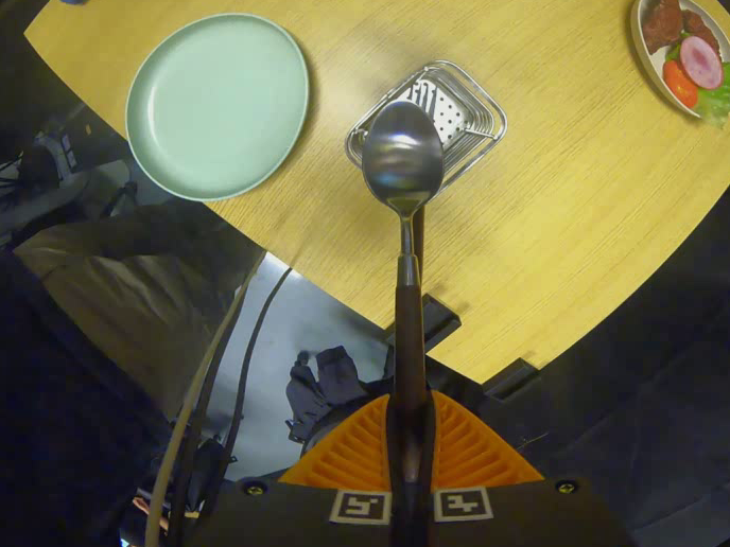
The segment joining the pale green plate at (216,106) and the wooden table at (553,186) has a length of 35.7 centimeters.
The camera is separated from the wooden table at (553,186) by 29.2 centimeters.
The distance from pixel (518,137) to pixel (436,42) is 13.2 centimeters.
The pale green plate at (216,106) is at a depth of 28.7 centimeters.
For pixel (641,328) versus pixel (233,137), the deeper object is pixel (641,328).
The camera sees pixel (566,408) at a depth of 55.9 centimeters.
